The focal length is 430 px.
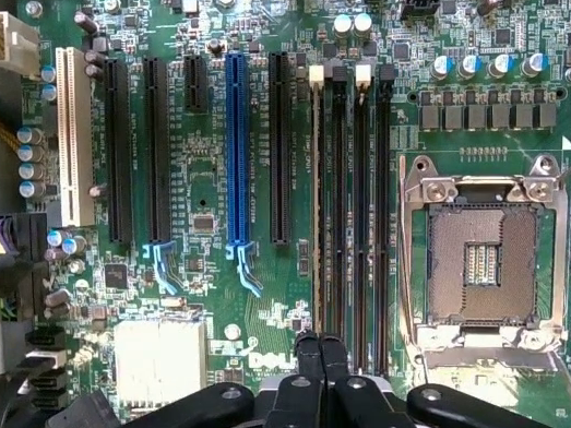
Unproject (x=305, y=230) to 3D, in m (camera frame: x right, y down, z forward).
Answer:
(0.010, 0.008, 0.212)

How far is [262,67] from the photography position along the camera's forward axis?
0.694 feet

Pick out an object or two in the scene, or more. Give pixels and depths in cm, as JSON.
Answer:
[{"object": "ram", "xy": [318, 209], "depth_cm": 20.9}, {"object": "empty processor socket", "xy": [479, 262], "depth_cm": 20.4}, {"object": "main board", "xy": [195, 176], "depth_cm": 21.7}]

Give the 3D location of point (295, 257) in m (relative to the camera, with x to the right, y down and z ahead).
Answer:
(0.005, 0.021, 0.214)

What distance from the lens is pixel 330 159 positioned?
208 millimetres

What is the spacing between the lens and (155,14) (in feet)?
0.70

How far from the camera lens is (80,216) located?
208 mm

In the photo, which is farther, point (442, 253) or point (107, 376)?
point (107, 376)

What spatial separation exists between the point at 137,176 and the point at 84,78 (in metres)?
0.05

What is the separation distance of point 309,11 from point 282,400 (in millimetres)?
179

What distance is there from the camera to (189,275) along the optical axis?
219mm

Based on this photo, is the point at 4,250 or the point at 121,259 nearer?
the point at 4,250

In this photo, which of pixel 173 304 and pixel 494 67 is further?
pixel 173 304

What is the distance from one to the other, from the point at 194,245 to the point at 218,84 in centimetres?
8.1

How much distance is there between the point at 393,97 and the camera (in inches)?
8.11

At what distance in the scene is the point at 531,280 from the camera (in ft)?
0.67

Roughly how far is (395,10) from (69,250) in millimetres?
199

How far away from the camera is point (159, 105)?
0.694 feet
